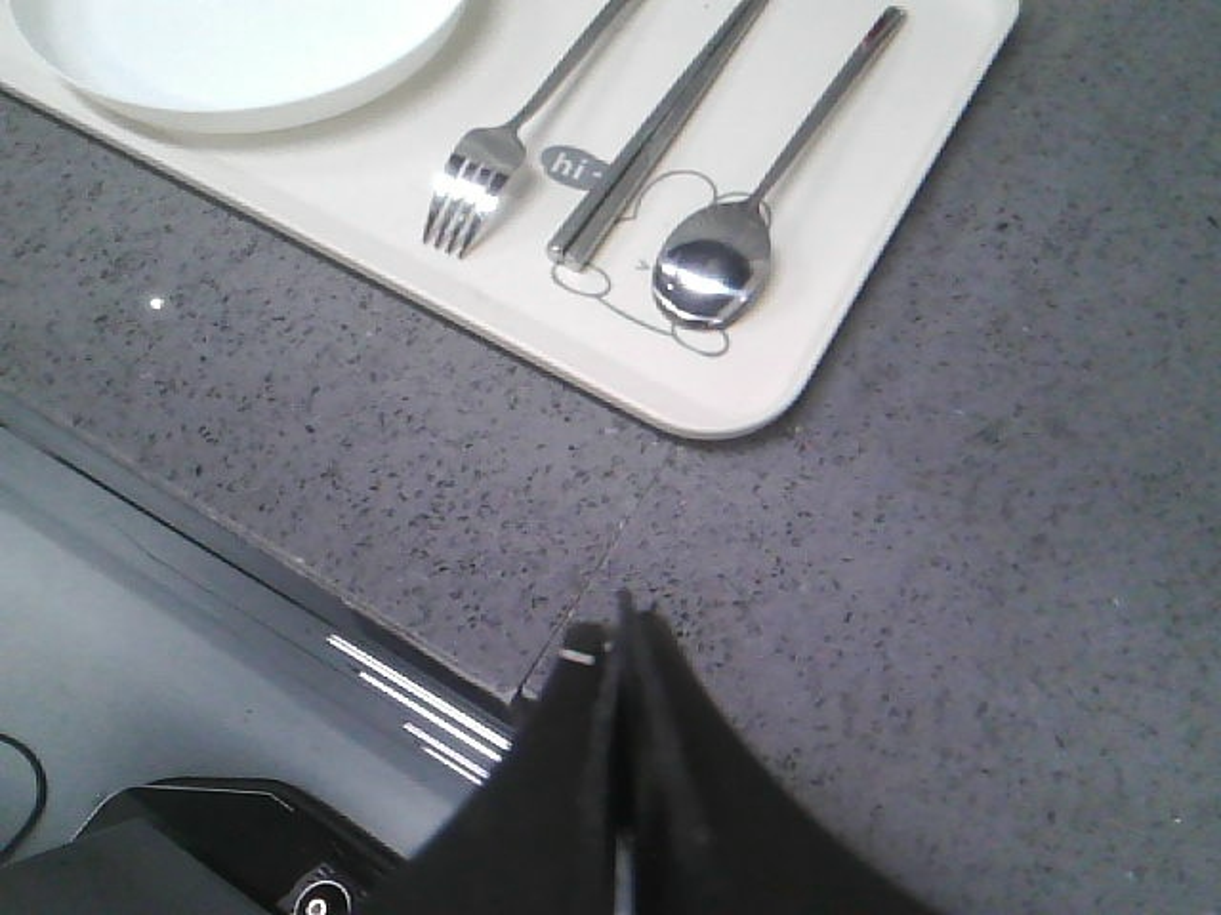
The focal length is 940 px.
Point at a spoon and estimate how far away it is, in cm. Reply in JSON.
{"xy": [714, 262], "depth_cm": 31.8}
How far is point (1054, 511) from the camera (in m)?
0.29
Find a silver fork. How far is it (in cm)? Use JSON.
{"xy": [489, 153], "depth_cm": 33.1}
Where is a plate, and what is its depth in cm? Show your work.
Pixel: (180, 65)
Opposite edges: (50, 66), (420, 66)
Span in pixels = 420 - 50 = 370 px
True span ≈ 13.9 cm
Depth = focal length * true span / span in pixels = 940 * 13.9 / 370 = 35.3 cm
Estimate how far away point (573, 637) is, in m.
0.11
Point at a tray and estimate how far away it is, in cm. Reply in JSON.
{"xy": [340, 182], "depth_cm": 34.3}
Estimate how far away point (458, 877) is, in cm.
6.5
